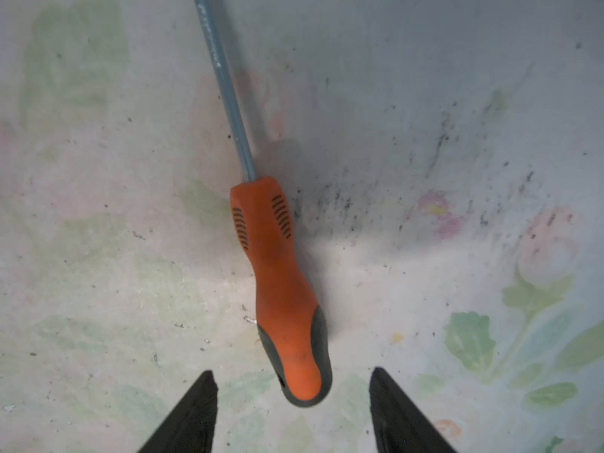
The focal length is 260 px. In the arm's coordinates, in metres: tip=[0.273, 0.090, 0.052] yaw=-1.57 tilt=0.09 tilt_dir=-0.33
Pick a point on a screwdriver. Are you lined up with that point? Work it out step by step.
Screwdriver: at (278, 282)
Going straight down, the gripper lands at: (286, 354)
Error right in the image ≈ -0.003 m
Error up in the image ≈ 0.028 m
Image right, in the arm's axes = (cos(yaw), sin(yaw)) = (cos(-1.57), sin(-1.57)) = (0.001, -1.000)
Image up, in the arm's axes = (-sin(yaw), cos(yaw)) = (1.000, 0.001)
Move = error right × image right + error up × image up = -0.003 × (0.001, -1.000) + 0.028 × (1.000, 0.001) = (0.028, 0.003) m
Goal = tip + move = (0.273, 0.090) + (0.028, 0.003) = (0.301, 0.093) m
Distance to move = √(0.028² + 0.003²) = 0.028 m
Lined up (within 0.02 m)? 0.028 ≥ 0.02, so no
